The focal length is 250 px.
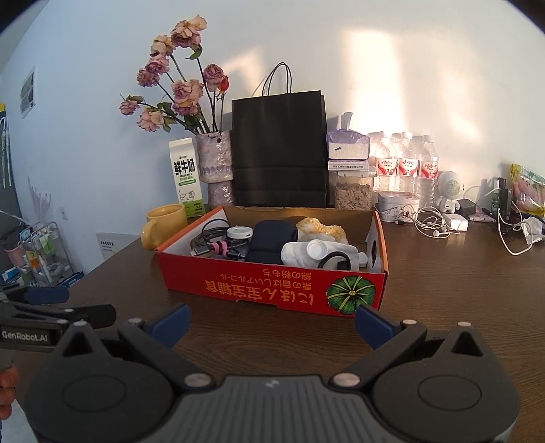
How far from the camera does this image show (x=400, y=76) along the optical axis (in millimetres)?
528

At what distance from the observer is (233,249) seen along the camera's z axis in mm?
378

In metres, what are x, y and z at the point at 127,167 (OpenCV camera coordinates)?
(-0.631, -0.342, 0.932)

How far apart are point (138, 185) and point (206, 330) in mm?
894

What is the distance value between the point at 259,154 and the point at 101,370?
66.4cm

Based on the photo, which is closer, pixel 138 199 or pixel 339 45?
pixel 339 45

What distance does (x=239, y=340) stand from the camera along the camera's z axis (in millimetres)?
286

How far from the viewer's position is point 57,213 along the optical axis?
128.1 centimetres

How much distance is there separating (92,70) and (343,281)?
139.2 centimetres

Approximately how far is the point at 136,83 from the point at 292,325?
3.424 ft

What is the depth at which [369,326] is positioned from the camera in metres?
0.111

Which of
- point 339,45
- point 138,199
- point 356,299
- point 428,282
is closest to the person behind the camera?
point 356,299

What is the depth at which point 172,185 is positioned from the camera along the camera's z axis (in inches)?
35.56

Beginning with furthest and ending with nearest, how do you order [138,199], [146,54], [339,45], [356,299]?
1. [138,199]
2. [146,54]
3. [339,45]
4. [356,299]

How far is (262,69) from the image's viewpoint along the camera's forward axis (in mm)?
632

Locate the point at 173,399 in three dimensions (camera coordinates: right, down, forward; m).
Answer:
(-0.023, 0.035, 0.047)

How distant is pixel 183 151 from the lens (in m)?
0.649

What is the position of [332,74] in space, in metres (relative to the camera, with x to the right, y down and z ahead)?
(0.169, -0.487, 0.586)

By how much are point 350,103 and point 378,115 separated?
0.284 ft

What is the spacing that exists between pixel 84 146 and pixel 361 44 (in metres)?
1.298

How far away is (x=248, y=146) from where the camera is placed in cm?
65.1

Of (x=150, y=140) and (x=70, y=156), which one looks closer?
(x=150, y=140)

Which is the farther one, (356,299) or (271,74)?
(271,74)
